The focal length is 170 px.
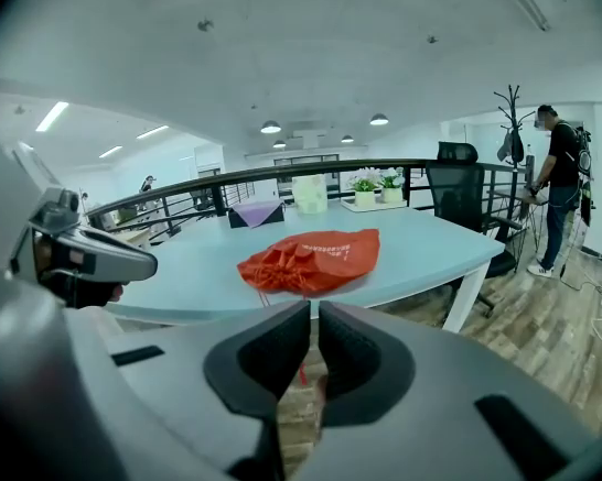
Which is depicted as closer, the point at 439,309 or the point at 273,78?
the point at 439,309

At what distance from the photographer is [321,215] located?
0.769 meters

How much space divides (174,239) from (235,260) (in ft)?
1.531

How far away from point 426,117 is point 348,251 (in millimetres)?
5225

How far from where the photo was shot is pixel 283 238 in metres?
0.558

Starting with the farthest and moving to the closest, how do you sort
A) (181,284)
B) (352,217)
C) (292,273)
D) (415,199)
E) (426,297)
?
(415,199) → (426,297) → (352,217) → (181,284) → (292,273)

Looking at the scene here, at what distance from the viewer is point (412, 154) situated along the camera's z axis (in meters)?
3.893

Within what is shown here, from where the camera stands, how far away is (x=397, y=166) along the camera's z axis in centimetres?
101.3

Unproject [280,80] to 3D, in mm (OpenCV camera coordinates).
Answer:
(-568, -3643, 2830)

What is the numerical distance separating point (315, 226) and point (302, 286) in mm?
404

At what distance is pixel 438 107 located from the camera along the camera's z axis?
2385mm

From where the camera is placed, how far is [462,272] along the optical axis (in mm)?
292

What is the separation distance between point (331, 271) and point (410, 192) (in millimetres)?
1262

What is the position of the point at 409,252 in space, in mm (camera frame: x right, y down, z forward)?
(268, 35, 363)

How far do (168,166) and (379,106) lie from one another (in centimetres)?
708.1

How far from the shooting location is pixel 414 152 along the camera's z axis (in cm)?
384.6

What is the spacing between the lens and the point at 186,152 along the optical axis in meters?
4.571

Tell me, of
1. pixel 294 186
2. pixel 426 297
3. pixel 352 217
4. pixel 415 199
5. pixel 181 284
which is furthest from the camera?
pixel 415 199

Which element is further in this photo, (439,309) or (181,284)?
(439,309)

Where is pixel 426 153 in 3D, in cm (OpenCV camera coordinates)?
(346.7, -237.7, 347.5)

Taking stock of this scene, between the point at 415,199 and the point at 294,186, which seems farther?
the point at 415,199

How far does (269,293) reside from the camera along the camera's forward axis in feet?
1.000

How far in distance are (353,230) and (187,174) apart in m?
6.256
